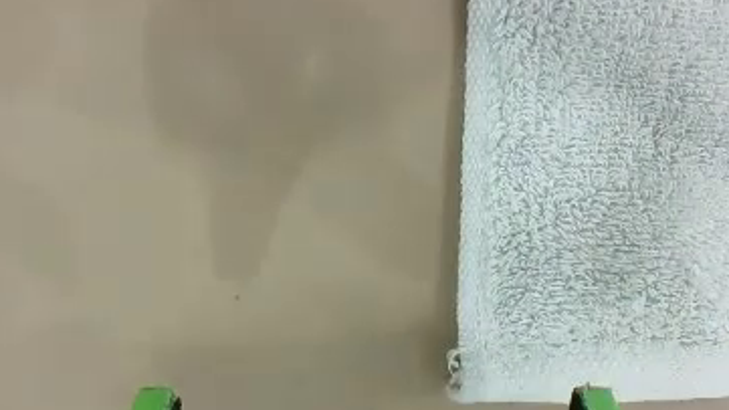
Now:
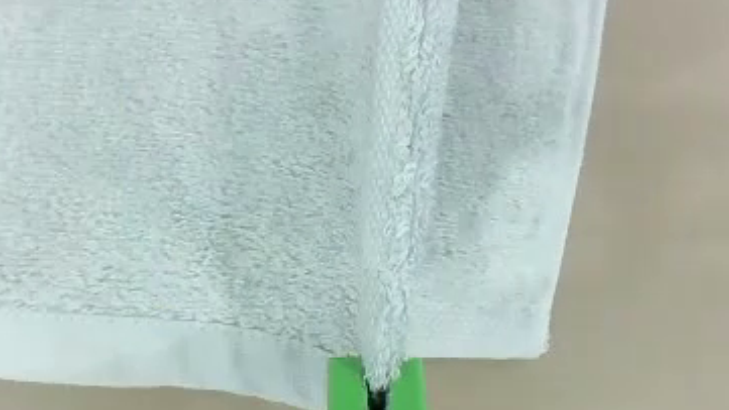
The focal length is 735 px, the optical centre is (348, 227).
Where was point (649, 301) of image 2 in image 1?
out of view
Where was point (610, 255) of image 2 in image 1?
out of view
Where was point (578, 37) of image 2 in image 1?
out of view
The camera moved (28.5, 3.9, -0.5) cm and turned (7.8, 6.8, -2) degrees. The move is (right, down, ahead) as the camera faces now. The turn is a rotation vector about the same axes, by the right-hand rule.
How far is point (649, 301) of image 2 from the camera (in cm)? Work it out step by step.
Same point in image 1: out of view, so can't triangulate
Depth ≈ 22.4 cm
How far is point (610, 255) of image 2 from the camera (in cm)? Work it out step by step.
Same point in image 1: out of view, so can't triangulate
Depth ≈ 21.6 cm
